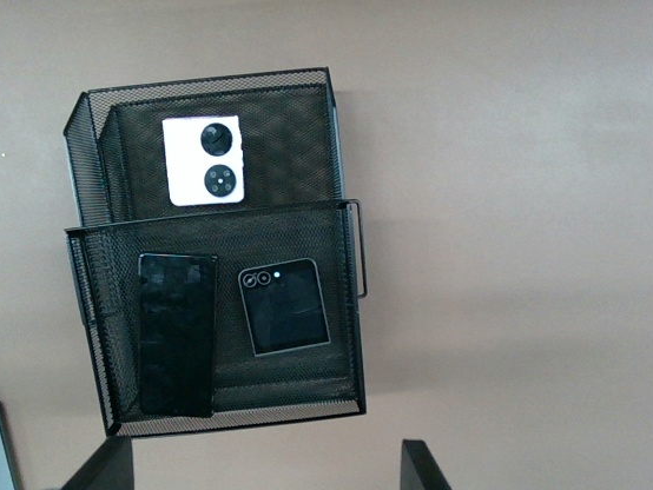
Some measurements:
* **left-right and up-down from the gripper axis to the long slim black phone located at (178, 283) (inches; count right and down as positive):** -3.8, -1.3
